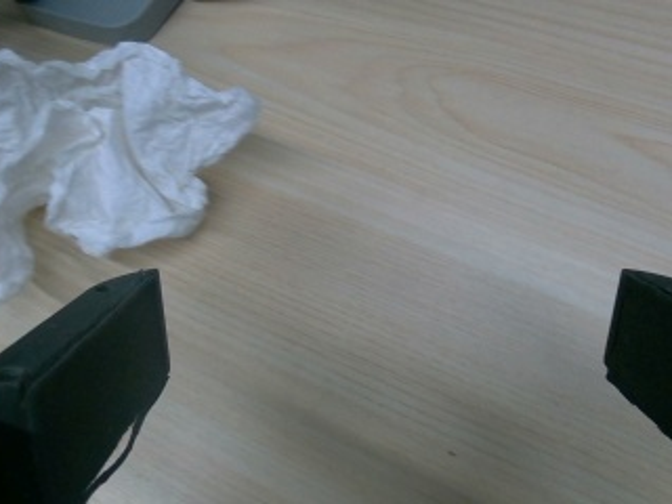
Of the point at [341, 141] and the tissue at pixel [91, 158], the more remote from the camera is the point at [341, 141].
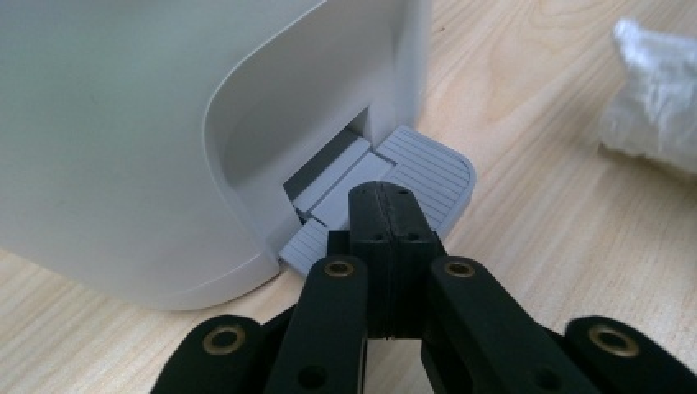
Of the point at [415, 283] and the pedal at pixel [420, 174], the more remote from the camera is the pedal at pixel [420, 174].
